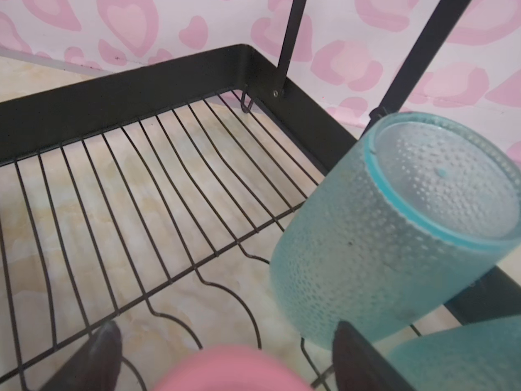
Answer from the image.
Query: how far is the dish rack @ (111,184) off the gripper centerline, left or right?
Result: Roughly 90 millimeters left for the dish rack @ (111,184).
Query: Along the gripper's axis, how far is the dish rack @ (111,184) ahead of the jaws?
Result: Approximately 144 millimeters.
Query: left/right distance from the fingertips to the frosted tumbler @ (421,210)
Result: Probably 65 millimeters right.
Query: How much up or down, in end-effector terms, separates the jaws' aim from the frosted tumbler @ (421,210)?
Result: It's 39 millimeters up.
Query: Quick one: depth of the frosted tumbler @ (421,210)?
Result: Approximately 90 millimeters.
